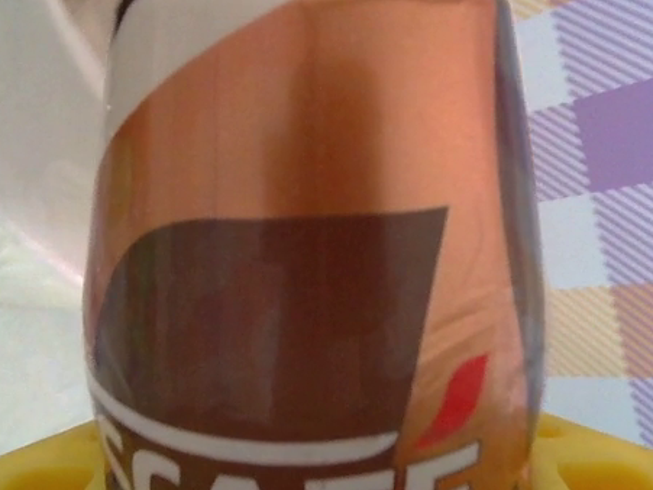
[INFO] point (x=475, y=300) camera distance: 6.2 centimeters.
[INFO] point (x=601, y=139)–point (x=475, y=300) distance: 52.0 centimeters.
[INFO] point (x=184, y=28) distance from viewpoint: 6.1 centimeters.
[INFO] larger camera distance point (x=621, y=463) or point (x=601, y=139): Point (x=601, y=139).
